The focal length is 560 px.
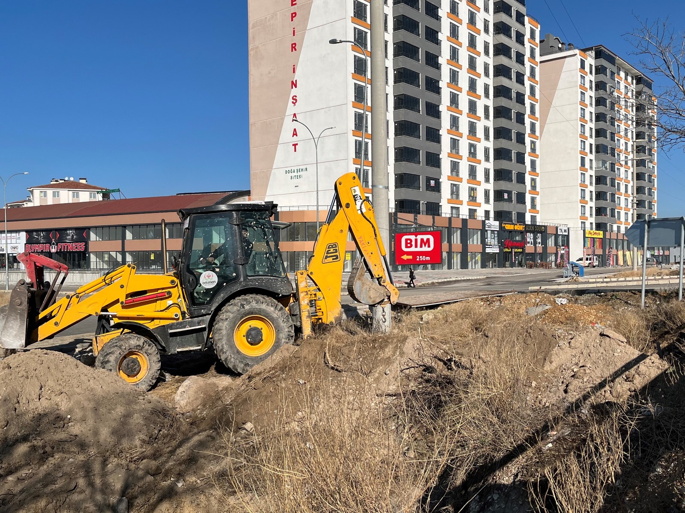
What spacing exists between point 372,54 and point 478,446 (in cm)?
846

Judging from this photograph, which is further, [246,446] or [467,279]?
[467,279]

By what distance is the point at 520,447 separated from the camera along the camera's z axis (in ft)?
16.2

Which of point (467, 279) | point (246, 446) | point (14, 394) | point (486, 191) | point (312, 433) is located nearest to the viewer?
point (312, 433)

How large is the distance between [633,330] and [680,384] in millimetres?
3280

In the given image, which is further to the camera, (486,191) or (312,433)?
(486,191)

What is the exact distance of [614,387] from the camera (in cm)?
605

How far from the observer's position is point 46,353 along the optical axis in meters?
7.31

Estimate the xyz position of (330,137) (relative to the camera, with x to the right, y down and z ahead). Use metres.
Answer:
(-1.17, -11.43, 53.75)

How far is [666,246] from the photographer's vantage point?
1331 cm

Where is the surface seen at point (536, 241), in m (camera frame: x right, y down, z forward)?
(27.03, -2.12, 78.06)

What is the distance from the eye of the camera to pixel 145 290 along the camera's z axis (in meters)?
8.91

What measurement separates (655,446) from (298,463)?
302 cm

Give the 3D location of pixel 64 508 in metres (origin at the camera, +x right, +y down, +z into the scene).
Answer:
(-2.26, 2.05, 4.55)

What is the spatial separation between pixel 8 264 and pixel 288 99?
4473 cm

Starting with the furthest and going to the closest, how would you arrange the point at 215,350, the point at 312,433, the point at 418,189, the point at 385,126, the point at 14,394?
1. the point at 418,189
2. the point at 385,126
3. the point at 215,350
4. the point at 14,394
5. the point at 312,433

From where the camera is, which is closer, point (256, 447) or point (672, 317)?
point (256, 447)

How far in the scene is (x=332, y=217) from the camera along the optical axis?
10.4 m

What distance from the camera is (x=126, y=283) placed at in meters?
8.85

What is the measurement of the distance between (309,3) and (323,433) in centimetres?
5705

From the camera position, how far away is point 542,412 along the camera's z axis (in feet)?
18.2

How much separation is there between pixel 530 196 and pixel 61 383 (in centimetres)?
7880

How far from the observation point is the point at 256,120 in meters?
59.8
